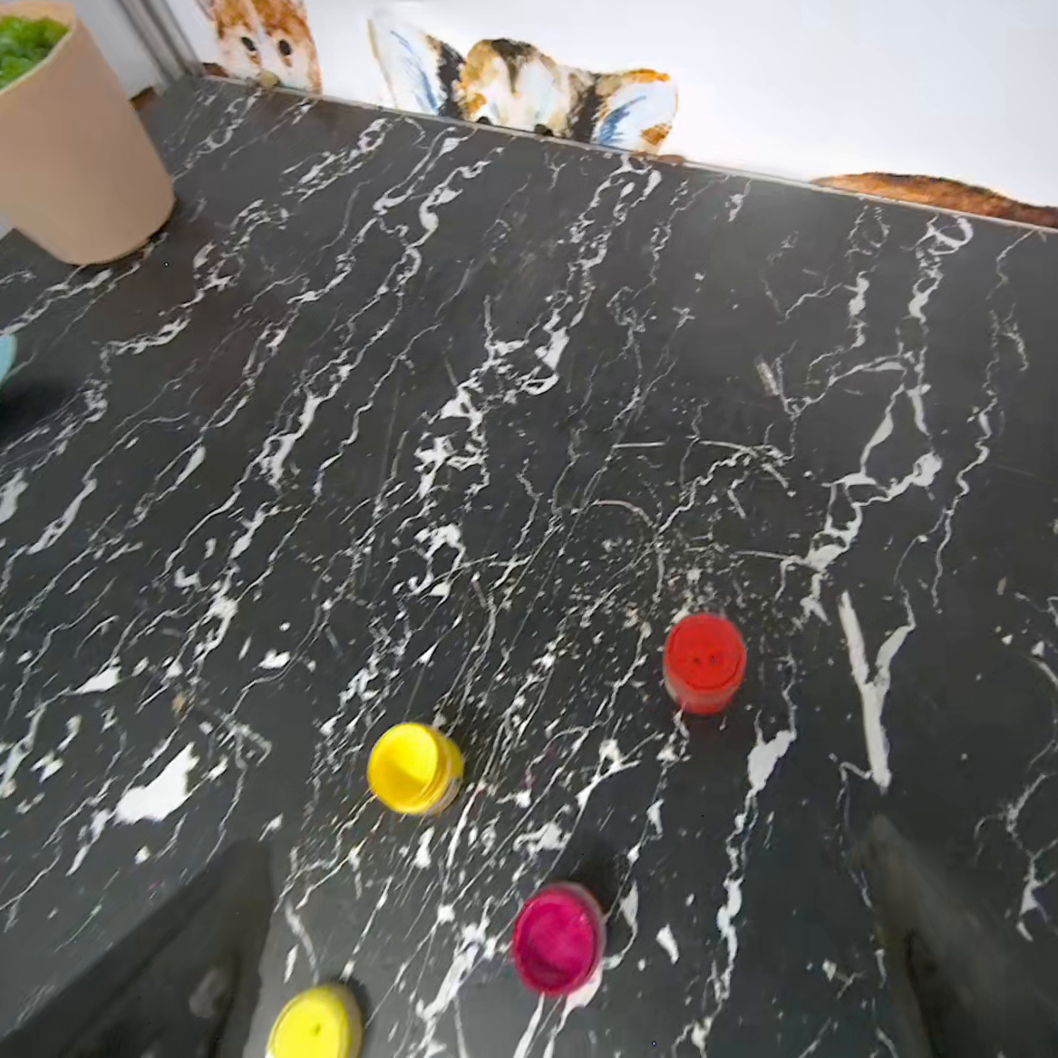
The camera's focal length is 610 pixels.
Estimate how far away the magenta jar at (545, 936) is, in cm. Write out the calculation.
Real span: about 3.3 cm
Opposite edges: (513, 930), (604, 948)
Span in pixels = sqrt((604 - 513)^2 + (948 - 930)^2) = 93 px
Depth = focal length * real span / span in pixels = 610 * 3.3 / 93 = 21.6 cm
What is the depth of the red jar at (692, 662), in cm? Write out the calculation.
Real span: about 3.3 cm
Opposite edges: (663, 657), (744, 671)
Span in pixels = sqrt((744 - 663)^2 + (671 - 657)^2) = 82 px
Depth = focal length * real span / span in pixels = 610 * 3.3 / 82 = 24.5 cm
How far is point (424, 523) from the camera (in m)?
0.34
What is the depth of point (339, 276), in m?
0.44
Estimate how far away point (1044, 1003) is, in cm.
6.7
